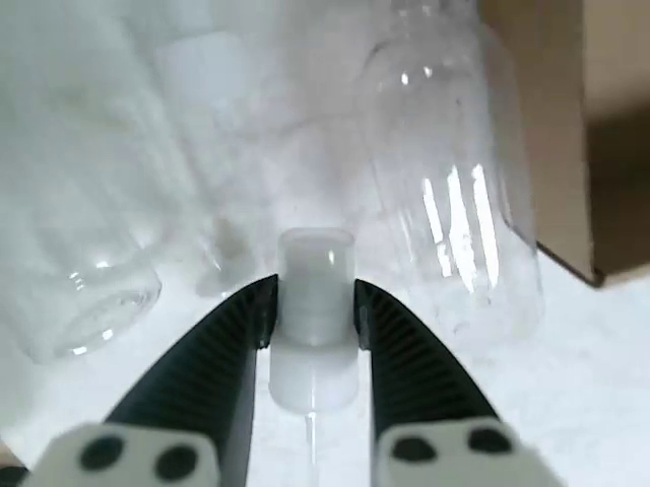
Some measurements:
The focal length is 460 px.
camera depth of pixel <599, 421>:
22.0 cm
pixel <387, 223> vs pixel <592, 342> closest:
pixel <387, 223>
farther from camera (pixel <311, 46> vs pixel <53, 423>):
pixel <53, 423>
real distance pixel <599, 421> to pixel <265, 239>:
18.3 cm
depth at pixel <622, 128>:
17.2 cm
